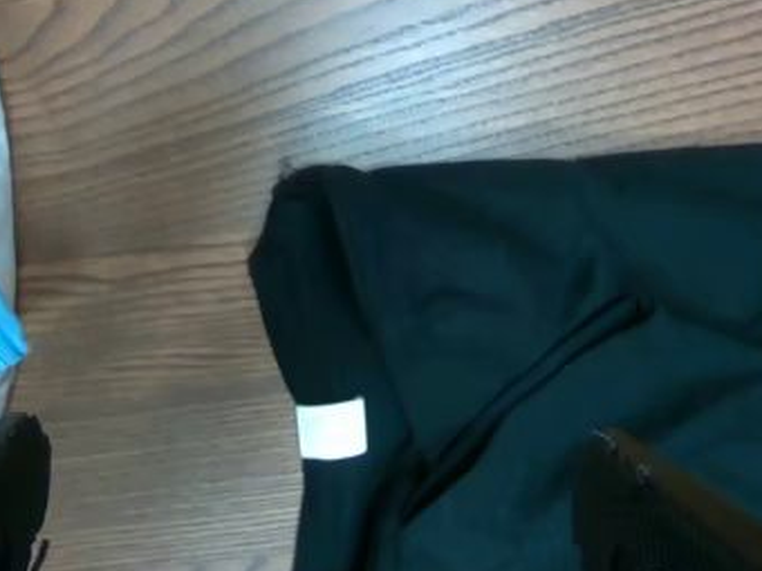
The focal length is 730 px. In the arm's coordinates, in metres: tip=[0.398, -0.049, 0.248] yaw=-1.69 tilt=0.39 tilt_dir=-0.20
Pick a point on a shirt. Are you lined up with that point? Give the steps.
Shirt: pixel (718, 307)
Where the gripper would land: (294, 236)
Error right in the picture ≈ 0.208 m
Error up in the picture ≈ -0.037 m
Picture right, in the arm's axes = (cos(yaw), sin(yaw)) = (cos(-1.69), sin(-1.69)) = (-0.119, -0.993)
Picture up, in the arm's axes = (-sin(yaw), cos(yaw)) = (0.993, -0.119)
Move = error right * picture right + error up * picture up = 0.208 * (-0.119, -0.993) + (-0.037) * (0.993, -0.119) = (-0.061, -0.202) m
New position = tip + move = (0.398, -0.049) + (-0.061, -0.202) = (0.337, -0.251) m
Distance to move = sqrt((-0.061)^2 + (-0.202)^2) = 0.211 m
Lined up (within 0.02 m)? 0.211 >= 0.02, so no
